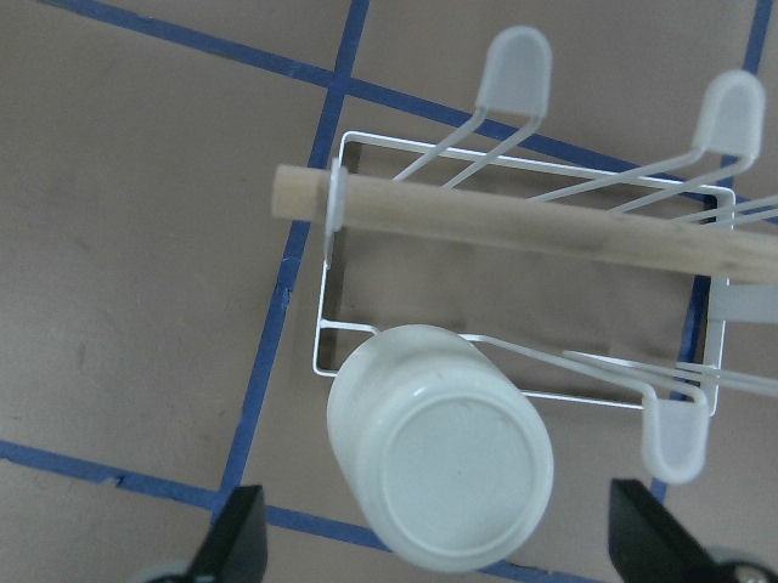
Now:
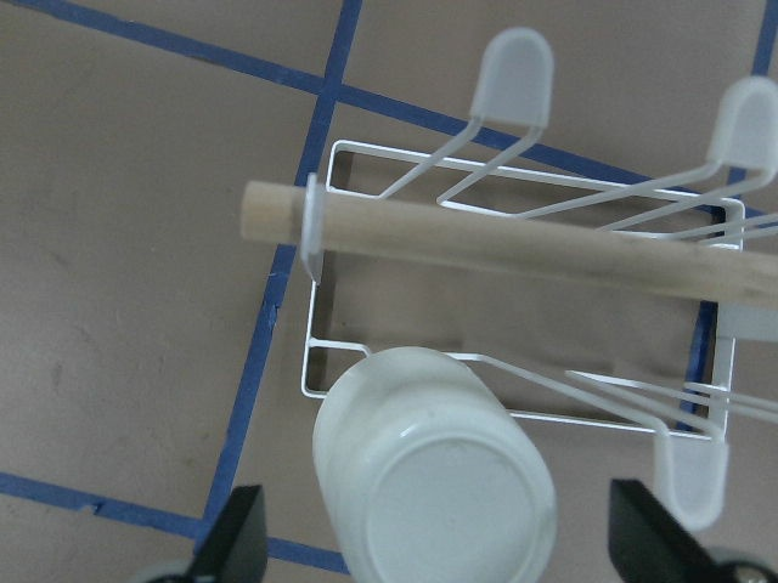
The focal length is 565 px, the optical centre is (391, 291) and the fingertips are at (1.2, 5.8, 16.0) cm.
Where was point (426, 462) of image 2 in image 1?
[435, 418]
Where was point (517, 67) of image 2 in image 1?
[518, 62]
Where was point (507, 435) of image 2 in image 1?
[509, 396]
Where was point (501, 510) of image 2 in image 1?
[503, 463]
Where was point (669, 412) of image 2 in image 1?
[659, 381]
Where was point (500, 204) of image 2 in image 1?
[501, 192]
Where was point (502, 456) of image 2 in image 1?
[504, 413]
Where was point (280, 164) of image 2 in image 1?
[292, 154]
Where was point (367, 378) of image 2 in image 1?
[378, 350]
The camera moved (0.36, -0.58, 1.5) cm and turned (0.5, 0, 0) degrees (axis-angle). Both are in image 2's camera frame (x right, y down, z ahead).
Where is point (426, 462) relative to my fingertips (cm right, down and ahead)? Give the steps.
Match in image 1: (435, 418)
Lens distortion: small
Without the rotation = (435, 418) rotated by (-0.5, 0, 0) degrees = (435, 423)
Parallax in y = 423 − 462 = -39 px
Pixels from centre = 423 − 291 = 132 px
Depth = (focal length × move down − pixels from centre × move ahead) / parallax = (565 × (-0.58) − 132 × 1.5) / (-39) = (-327.7 − 198) / (-39) = -525.7 / (-39) = 13.5 cm
Right of the camera = (x − centre x) × depth / focal length = (426 − 391) × 13.5 / 565 = 0.8 cm
Down from the camera = (y − centre y) × depth / focal length = (462 − 291) × 13.5 / 565 = 4.1 cm
Offset = (right, down, depth) − fingertips = (0.8, 4.1, 13.5) − (1.2, 5.8, 16.0) = (-0.4, -1.7, -2.5) cm
Between the fingers? no
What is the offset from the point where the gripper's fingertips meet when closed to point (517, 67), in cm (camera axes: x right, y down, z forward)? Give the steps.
Match in image 1: (518, 62)
Lens distortion: small
Without the rotation = (518, 62) rotated by (-0.5, 0, 0) degrees = (518, 68)
Parallax in x = 518 − 517 = 1 px, too small to triangulate
Depth by eye ≈ 14.6 cm
Right of the camera = (x − centre x) × depth / focal length = (517 − 391) × 14.6 / 565 = 3.3 cm
Down from the camera = (y − centre y) × depth / focal length = (67 − 291) × 14.6 / 565 = -5.8 cm
Offset = (right, down, depth) − fingertips = (3.3, -5.8, 14.6) − (1.2, 5.8, 16.0) = (2.1, -11.6, -1.4) cm
Between the fingers? no
